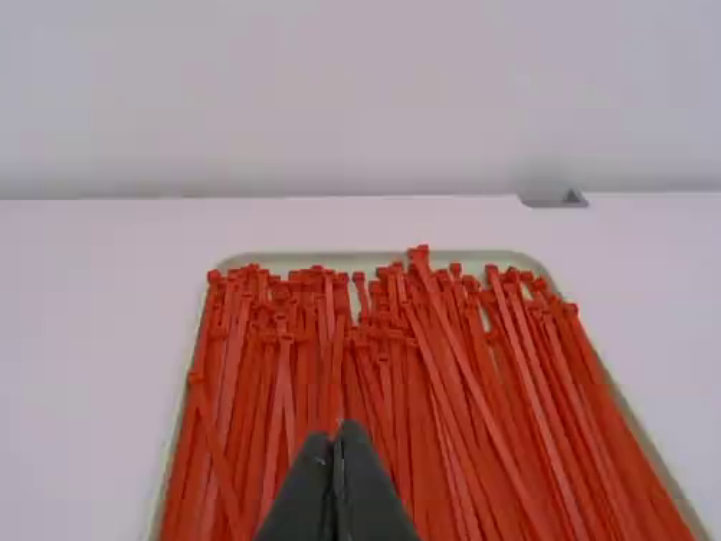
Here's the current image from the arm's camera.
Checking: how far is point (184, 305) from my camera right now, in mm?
Looks like 413 mm.
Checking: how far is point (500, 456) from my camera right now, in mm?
Looks like 309 mm.
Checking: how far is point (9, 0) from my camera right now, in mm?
Looks like 462 mm.
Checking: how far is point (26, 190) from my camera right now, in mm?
Looks like 559 mm.
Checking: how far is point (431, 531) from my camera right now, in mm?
Looks like 273 mm.
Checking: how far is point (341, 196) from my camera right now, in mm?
Looks like 595 mm.
